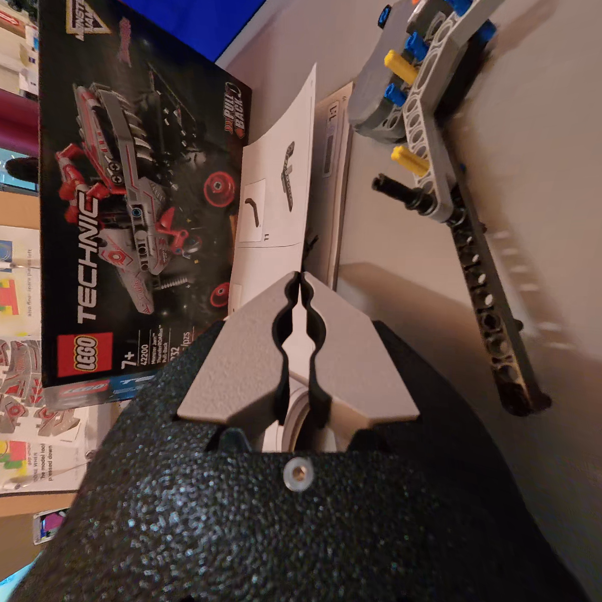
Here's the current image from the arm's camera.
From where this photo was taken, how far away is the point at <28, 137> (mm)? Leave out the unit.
287
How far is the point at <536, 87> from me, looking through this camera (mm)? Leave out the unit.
96
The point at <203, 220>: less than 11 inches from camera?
yes
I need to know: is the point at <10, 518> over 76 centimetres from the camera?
yes
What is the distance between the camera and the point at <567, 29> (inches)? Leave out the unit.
3.5
